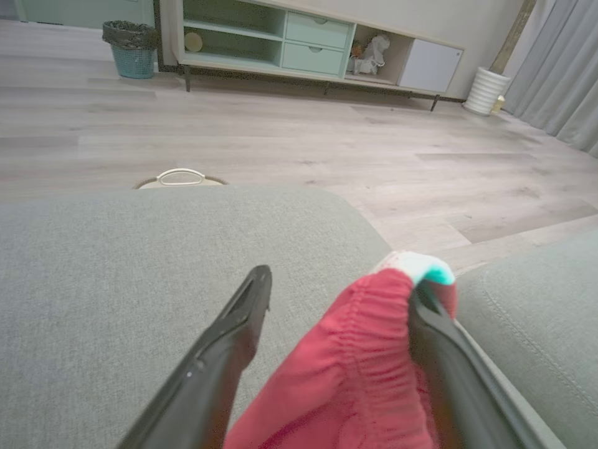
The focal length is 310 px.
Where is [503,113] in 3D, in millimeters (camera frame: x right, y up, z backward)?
(2202, 1206, -3186)

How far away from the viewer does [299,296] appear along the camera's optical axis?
29.5cm

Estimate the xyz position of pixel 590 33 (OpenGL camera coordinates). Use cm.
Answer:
(260.0, 172.8, -252.6)

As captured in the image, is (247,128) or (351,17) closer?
(247,128)

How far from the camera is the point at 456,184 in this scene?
149.9cm

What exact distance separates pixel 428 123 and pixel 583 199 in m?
1.13

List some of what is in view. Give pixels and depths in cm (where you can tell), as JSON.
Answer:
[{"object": "pale green cabinet", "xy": [303, 43], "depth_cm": 187.9}, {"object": "gathered waistband", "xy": [359, 337]}, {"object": "bin", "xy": [131, 40], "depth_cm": 170.4}]

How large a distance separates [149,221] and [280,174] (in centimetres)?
93.0

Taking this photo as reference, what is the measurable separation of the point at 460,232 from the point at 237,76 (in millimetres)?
1834

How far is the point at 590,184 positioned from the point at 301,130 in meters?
2.00

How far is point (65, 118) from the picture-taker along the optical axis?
134.0cm

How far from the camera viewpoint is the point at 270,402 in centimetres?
9.3

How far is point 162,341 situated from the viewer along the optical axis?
0.24 m

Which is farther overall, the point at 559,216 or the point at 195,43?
the point at 195,43

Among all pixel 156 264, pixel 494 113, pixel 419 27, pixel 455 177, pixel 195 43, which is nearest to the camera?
pixel 156 264

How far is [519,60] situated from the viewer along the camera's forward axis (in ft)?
9.98

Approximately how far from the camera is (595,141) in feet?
8.44

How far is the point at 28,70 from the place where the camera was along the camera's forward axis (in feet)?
5.54
